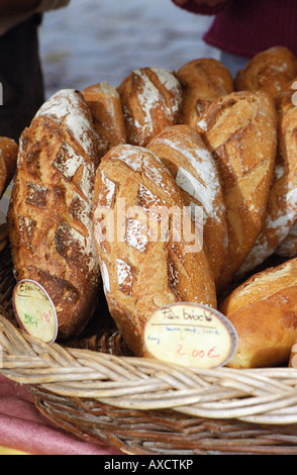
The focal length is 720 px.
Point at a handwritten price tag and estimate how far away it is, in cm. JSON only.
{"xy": [190, 336], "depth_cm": 59.7}
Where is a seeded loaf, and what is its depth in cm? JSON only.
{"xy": [58, 208], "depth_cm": 78.1}
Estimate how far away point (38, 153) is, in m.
0.81
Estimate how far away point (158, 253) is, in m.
0.71
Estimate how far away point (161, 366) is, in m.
0.59
